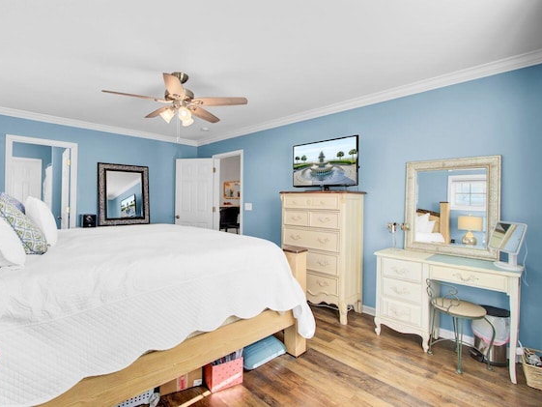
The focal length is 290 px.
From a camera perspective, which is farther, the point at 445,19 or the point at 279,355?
the point at 279,355

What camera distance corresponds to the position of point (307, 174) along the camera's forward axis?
11.9ft

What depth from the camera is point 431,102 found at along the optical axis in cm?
289

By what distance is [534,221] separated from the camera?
92.8 inches

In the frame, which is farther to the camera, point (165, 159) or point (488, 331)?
point (165, 159)

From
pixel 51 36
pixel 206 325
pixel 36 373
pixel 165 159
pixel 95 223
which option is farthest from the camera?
pixel 165 159

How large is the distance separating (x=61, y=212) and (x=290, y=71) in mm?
3913

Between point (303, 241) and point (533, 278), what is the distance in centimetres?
191

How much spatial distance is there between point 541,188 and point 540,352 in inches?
48.3

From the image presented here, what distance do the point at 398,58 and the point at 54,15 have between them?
2.47 m

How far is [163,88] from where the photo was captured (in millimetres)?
2924

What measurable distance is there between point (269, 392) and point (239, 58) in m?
2.45

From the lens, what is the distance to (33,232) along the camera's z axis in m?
1.61

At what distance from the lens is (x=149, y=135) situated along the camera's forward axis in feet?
16.1

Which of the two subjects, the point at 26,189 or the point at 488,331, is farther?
the point at 26,189

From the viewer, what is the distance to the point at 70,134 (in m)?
4.09

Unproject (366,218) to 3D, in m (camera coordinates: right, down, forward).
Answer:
(1.06, 0.16, 3.34)

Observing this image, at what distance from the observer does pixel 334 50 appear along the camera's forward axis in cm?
229

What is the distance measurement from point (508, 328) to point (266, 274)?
1.90m

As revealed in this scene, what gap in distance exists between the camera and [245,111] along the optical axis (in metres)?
3.81

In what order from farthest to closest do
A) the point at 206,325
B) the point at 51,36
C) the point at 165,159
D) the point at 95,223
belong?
the point at 165,159 → the point at 95,223 → the point at 51,36 → the point at 206,325

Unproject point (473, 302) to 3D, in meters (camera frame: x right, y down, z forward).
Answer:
(1.73, 0.84, 2.60)

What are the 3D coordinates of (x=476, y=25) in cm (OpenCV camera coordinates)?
(134, -116, 198)
